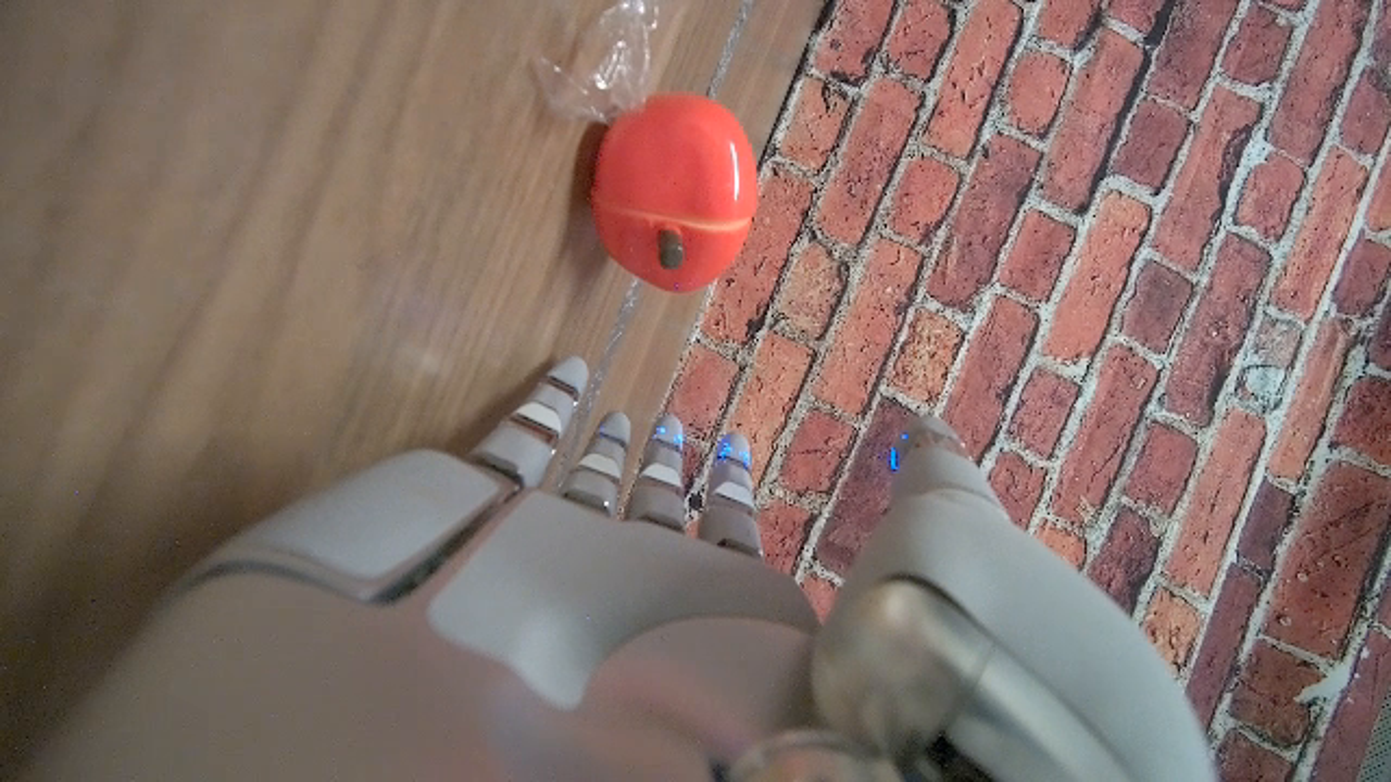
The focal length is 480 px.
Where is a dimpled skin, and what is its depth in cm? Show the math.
Location: (674, 172)
Edges: (592, 192), (755, 192)
Apparent size = 755 - 592 = 163 px
True size: about 5.3 cm
Depth = focal length * true size / apparent size = 480 * 5.3 / 163 = 15.6 cm
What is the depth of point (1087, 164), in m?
0.52
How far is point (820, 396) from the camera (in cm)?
52.0
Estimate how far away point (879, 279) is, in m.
0.52
